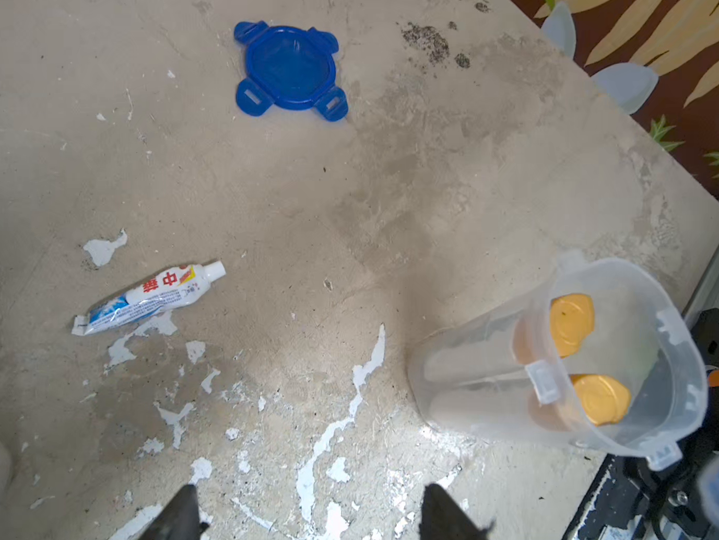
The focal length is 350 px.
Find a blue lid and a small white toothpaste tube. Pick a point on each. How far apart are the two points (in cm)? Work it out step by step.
Blue lid: at (288, 54), depth ≈ 33.4 cm
Small white toothpaste tube: at (176, 287), depth ≈ 24.9 cm
Offset in the image plane ≈ 22.4 cm
Depth offset = 33.4 − 24.9 = 8.5 cm
Distance = √(offset in the image plane² + depth offset²) = √(22.4² + 8.5²) = 24.0 cm
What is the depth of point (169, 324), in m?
0.252
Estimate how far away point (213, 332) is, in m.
0.256
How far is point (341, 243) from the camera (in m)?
0.296
